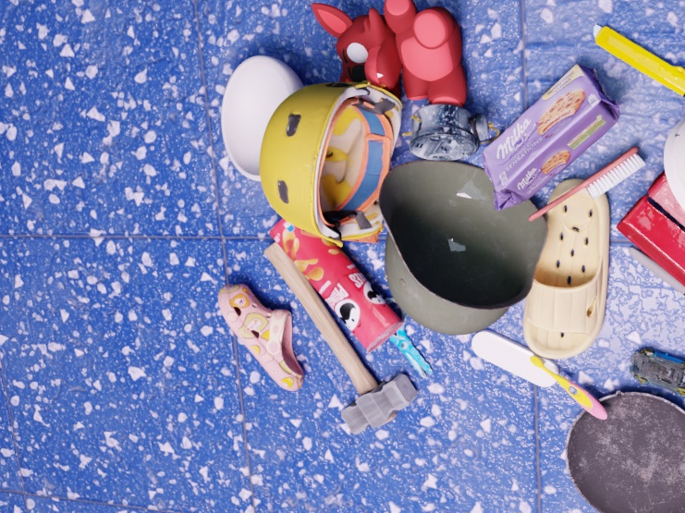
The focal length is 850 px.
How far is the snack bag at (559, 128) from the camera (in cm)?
110.8
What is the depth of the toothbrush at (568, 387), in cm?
119.2
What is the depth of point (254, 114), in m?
1.190
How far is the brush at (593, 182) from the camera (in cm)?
110.4
